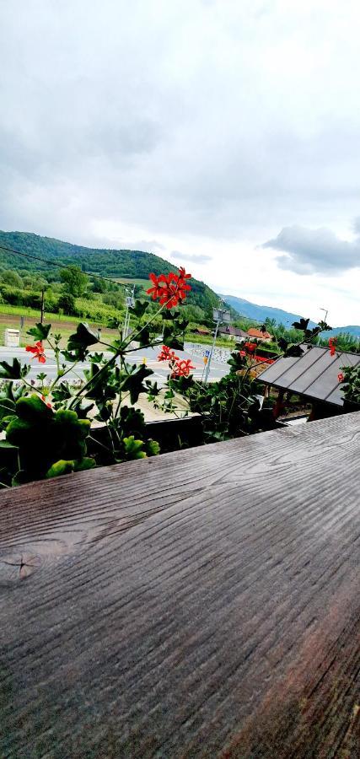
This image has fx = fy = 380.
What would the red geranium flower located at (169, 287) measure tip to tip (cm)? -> Approx. 9.0 cm.
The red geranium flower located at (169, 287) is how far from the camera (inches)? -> Approx. 28.6 in.
